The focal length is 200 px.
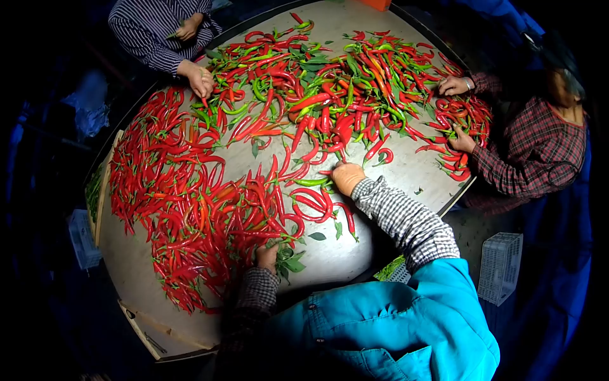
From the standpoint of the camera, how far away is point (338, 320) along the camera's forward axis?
8.79 inches

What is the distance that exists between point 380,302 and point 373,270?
0.330 meters

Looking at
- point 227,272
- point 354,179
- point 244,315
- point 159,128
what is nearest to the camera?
point 244,315

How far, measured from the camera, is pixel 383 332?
0.597ft

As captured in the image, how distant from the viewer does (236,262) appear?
0.550 metres

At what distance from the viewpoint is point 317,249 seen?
0.569 m

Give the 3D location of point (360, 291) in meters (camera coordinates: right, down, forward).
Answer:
(0.092, 0.164, 0.289)

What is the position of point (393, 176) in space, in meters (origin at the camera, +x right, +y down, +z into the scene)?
(0.275, -0.053, 0.570)

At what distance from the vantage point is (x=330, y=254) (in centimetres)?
56.2

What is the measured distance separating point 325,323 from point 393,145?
553 millimetres

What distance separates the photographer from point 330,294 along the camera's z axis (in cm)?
30.2

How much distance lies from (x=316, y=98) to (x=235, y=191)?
0.367 m

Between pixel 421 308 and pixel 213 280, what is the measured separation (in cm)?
60.0

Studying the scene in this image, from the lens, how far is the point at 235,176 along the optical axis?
60.5 centimetres

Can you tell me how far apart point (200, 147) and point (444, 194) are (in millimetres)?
852

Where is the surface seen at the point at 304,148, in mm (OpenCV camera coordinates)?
(-6, -139, 603)

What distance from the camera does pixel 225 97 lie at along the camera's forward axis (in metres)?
0.623

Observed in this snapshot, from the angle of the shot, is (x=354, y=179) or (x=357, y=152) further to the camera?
(x=357, y=152)

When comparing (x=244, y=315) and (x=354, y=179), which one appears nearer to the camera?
(x=244, y=315)

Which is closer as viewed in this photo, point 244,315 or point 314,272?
point 244,315

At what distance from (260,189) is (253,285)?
26.9 centimetres

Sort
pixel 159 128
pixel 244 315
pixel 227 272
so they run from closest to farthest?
pixel 244 315, pixel 227 272, pixel 159 128

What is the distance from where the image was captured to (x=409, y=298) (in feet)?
0.696
